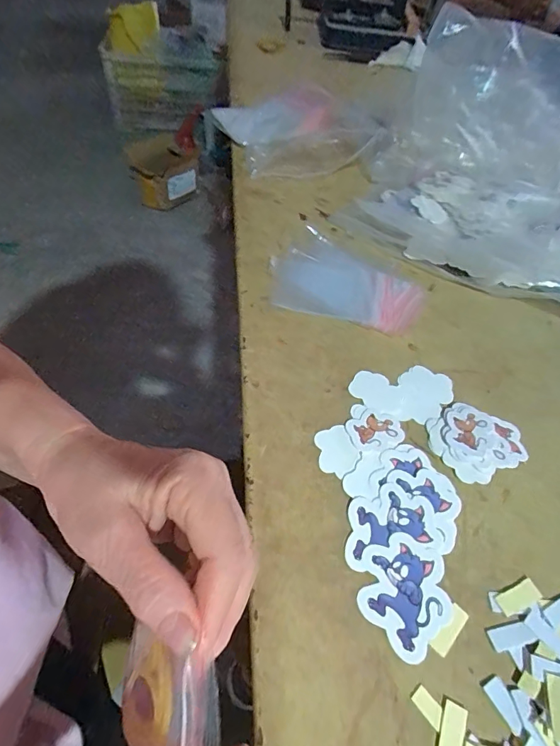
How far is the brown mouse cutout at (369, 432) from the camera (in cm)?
31.5
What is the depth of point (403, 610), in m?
0.25
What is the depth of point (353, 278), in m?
0.39
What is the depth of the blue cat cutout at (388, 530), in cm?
27.3
